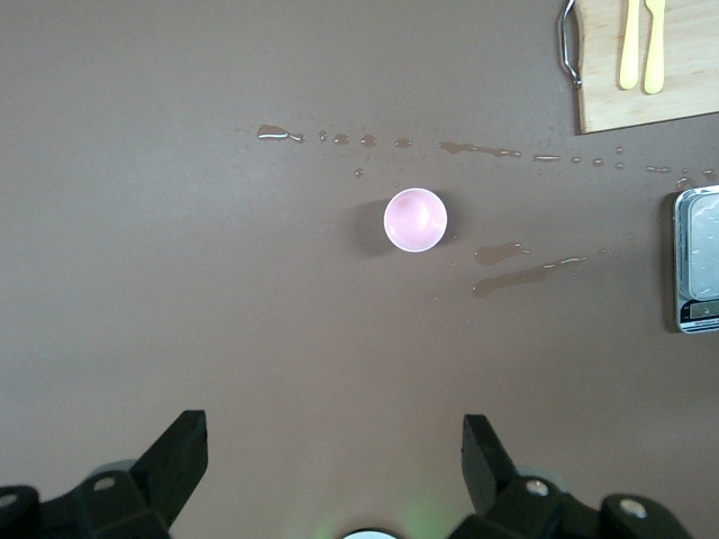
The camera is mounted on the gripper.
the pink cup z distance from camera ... 59.4cm.
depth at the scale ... 56.3cm.
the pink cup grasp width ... 8.2cm.
